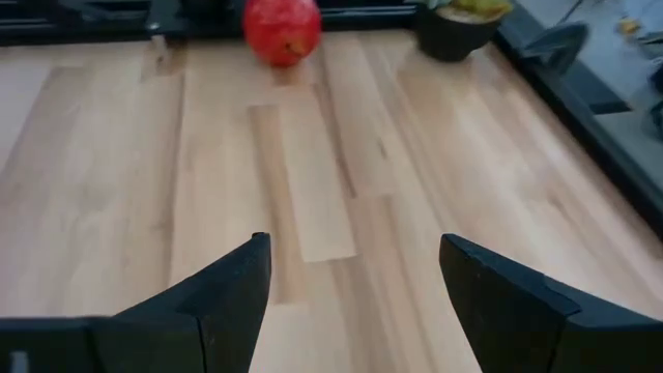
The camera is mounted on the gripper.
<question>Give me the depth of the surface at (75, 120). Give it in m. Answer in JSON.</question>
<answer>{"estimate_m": 0.31}</answer>
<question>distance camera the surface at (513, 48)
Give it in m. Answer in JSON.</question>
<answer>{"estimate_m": 0.40}</answer>
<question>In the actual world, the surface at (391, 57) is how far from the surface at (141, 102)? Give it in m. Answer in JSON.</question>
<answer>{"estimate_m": 0.28}</answer>
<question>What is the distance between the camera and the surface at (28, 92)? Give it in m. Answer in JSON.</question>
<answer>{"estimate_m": 0.33}</answer>
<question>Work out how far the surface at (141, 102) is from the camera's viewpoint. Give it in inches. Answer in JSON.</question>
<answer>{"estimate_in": 13}</answer>
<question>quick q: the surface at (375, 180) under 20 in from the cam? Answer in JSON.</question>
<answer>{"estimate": true}</answer>
